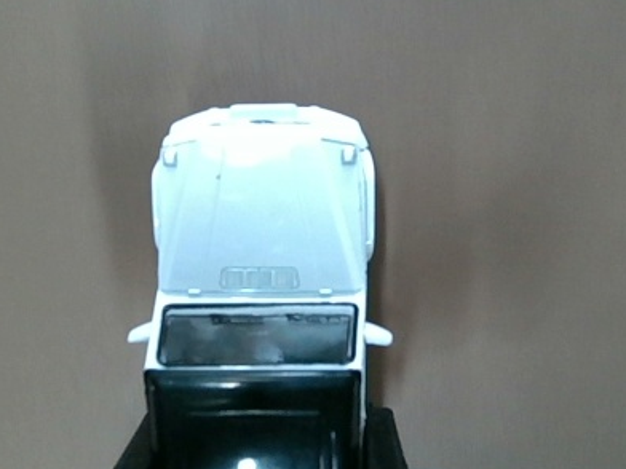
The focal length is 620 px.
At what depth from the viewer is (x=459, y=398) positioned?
0.17m

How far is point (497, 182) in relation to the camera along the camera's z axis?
0.16 metres

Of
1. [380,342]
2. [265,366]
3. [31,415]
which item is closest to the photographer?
[265,366]

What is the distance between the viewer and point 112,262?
0.16m

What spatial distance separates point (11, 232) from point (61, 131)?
0.03m

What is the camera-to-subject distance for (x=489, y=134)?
155mm

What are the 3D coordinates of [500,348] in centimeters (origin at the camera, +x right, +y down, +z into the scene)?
(5.0, 3.0, 16.7)

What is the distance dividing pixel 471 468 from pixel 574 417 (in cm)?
3.1

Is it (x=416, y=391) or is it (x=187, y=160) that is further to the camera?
(x=416, y=391)

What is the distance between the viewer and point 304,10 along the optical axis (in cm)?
15.0

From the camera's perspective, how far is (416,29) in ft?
0.49

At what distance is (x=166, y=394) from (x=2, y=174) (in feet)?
0.26

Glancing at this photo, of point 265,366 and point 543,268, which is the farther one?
point 543,268

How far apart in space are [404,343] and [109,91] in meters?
0.10

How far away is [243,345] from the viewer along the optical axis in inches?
5.10

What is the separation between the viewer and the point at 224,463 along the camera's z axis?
12.9cm

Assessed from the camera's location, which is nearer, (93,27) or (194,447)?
(194,447)

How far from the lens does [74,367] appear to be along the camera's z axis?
17.1cm

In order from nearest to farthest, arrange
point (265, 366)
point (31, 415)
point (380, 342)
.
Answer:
1. point (265, 366)
2. point (380, 342)
3. point (31, 415)

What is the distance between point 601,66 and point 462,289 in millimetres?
66

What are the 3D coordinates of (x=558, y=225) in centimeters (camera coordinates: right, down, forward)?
(6.3, -0.2, 16.0)

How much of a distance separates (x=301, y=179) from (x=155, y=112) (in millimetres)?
47

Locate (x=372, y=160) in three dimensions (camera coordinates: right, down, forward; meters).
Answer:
(0.015, -0.019, 0.157)
